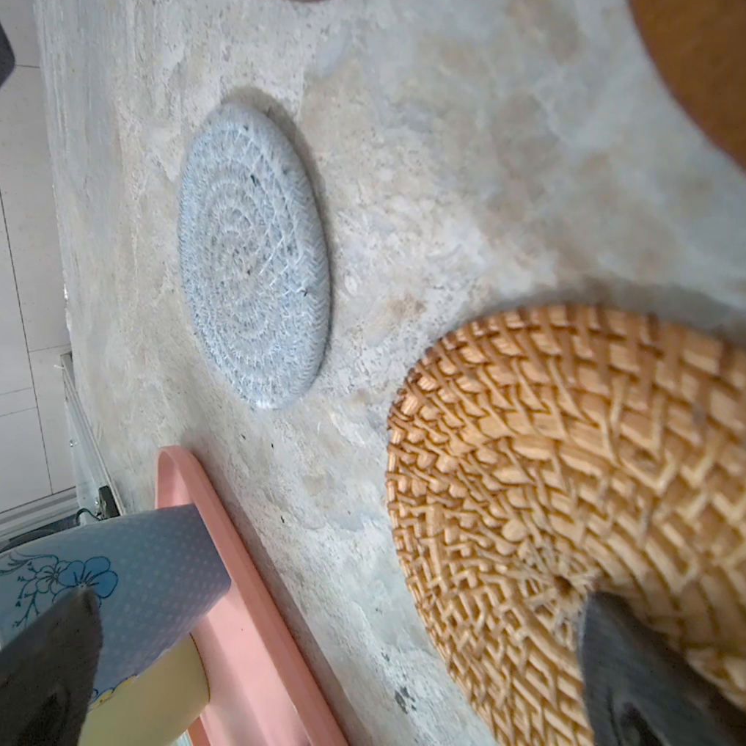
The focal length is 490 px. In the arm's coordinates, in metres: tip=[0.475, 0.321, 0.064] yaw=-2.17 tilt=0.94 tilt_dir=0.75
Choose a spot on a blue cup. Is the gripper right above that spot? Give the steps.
Blue cup: at (104, 574)
Spot straight below the gripper: (460, 532)
Error right in the image ~ -0.161 m
Error up in the image ~ -0.093 m
Image right, in the arm's axes = (cos(yaw), sin(yaw)) = (cos(-2.17), sin(-2.17)) = (-0.564, -0.826)
Image up, in the arm's axes = (-sin(yaw), cos(yaw)) = (0.826, -0.564)
Move = error right * image right + error up * image up = -0.161 * (-0.564, -0.826) + (-0.093) * (0.826, -0.564) = (0.014, 0.185) m
New position = tip + move = (0.475, 0.321) + (0.014, 0.185) = (0.489, 0.506) m
Length of the move = sqrt(0.014**2 + 0.185**2) = 0.186 m
Lined up (within 0.02 m)? 0.186 >= 0.02, so no
